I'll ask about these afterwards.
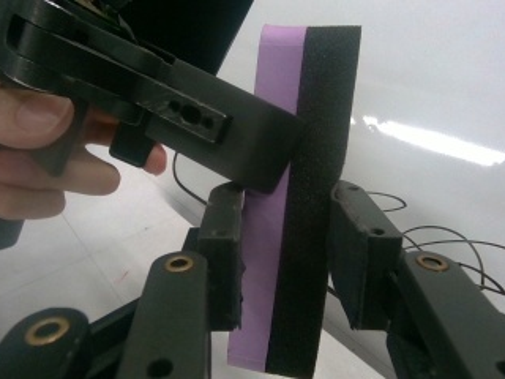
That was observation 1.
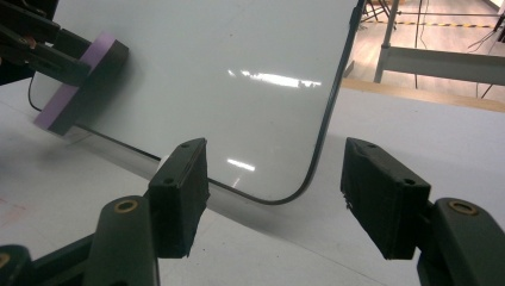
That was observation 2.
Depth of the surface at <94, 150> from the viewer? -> 297 mm.
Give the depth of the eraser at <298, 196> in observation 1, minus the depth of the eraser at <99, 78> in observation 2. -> -152 mm.
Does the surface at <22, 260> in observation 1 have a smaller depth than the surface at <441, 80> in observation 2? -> Yes.
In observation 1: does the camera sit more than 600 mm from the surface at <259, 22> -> No.
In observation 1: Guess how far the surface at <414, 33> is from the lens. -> 212 mm.
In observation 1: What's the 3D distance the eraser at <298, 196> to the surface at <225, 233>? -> 27 mm.
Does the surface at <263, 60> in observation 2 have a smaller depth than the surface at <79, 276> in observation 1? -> Yes.
